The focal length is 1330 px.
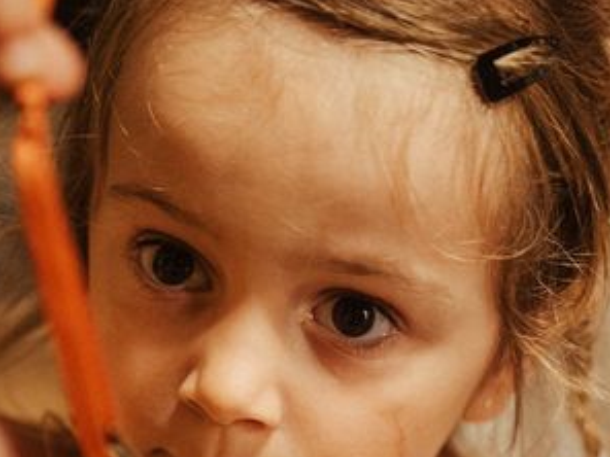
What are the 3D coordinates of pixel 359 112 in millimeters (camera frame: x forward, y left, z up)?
(449, -19, 40)

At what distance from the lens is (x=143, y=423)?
48 centimetres

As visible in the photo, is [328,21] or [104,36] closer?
[328,21]

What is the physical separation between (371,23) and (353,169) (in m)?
0.05

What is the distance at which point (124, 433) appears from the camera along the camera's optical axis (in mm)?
492

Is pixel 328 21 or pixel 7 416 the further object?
pixel 7 416

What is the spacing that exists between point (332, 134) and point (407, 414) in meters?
0.12

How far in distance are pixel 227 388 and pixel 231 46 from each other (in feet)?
0.38

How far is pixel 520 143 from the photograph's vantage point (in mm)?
490

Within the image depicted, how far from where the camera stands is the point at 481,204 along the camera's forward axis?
1.59 ft

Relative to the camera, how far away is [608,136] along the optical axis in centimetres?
54

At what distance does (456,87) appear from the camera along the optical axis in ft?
1.54

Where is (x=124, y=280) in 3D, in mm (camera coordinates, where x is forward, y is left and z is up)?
(485, 65, -19)

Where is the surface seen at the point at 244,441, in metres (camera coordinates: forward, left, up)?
(0.46, 0.02, -0.07)

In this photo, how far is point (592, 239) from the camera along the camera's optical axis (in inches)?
21.2

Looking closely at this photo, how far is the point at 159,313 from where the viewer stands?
1.56ft

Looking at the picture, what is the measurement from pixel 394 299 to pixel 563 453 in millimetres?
220

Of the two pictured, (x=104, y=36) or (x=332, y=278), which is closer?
(x=332, y=278)

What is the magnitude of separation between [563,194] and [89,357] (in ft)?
0.78

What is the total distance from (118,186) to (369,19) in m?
0.11

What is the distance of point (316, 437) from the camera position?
1.55 ft
